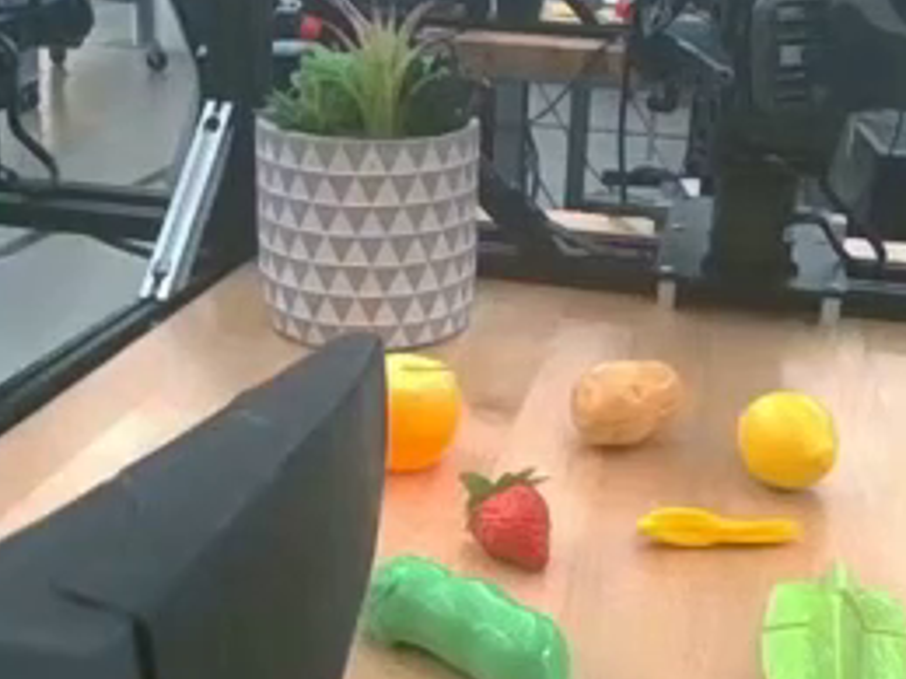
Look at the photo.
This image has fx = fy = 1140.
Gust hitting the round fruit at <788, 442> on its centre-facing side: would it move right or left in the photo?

right

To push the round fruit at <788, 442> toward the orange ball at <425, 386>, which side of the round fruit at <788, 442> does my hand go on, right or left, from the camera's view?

right

